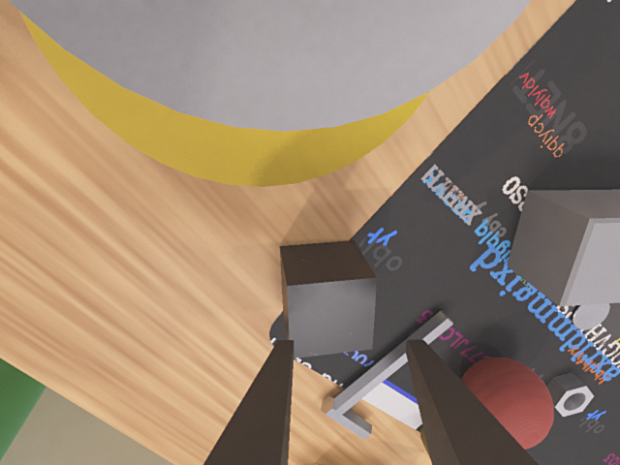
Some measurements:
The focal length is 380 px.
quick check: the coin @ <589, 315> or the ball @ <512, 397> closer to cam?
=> ball
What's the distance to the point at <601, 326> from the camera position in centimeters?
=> 19.9
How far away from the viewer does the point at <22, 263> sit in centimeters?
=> 14.0
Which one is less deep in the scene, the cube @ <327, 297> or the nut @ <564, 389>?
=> cube
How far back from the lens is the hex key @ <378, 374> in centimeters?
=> 17.8
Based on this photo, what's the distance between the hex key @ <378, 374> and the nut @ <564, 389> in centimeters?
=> 10.6
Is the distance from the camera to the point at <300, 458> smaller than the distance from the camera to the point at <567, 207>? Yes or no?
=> no
